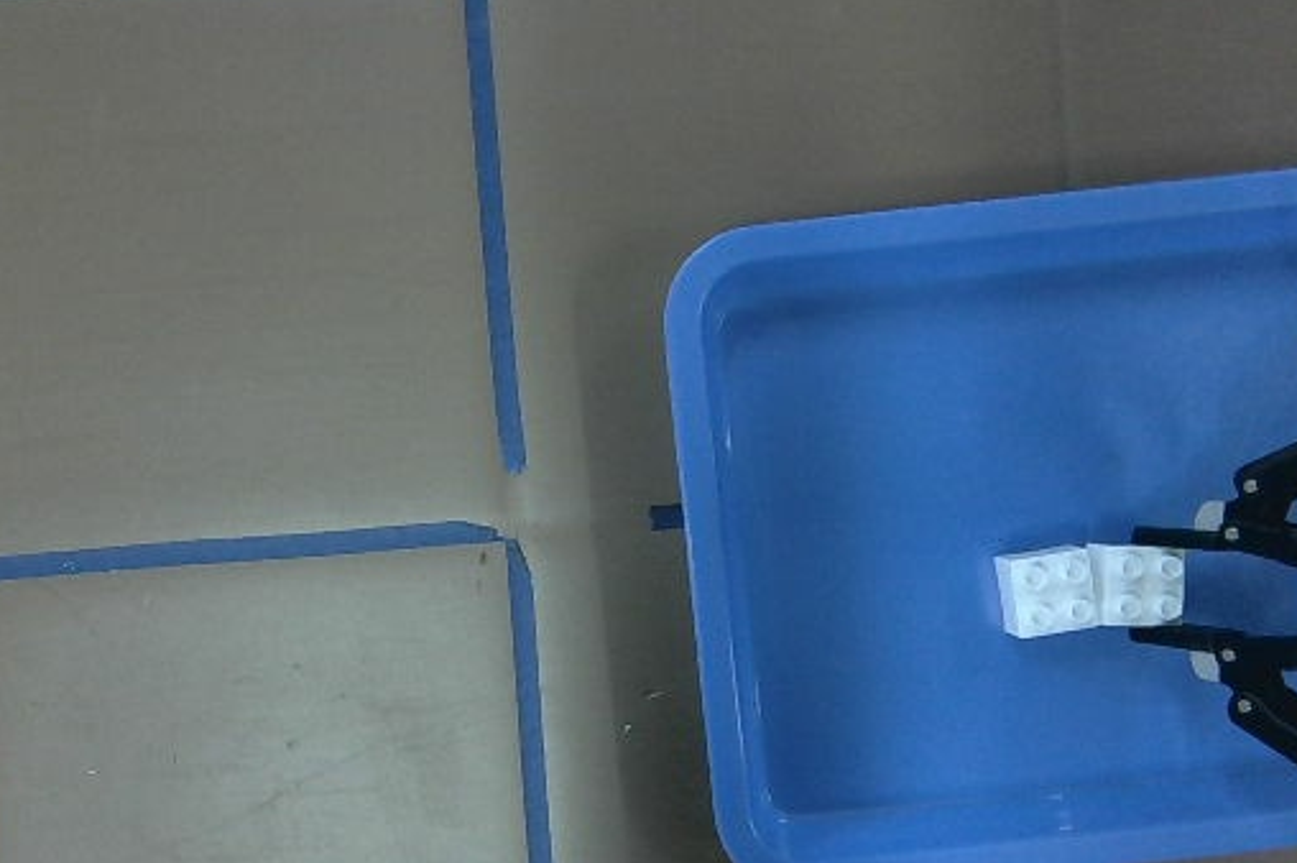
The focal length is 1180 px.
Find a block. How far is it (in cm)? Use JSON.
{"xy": [1045, 585], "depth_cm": 47.4}
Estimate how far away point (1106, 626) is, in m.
0.494
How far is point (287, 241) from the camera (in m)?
0.492
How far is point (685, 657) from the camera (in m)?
0.498
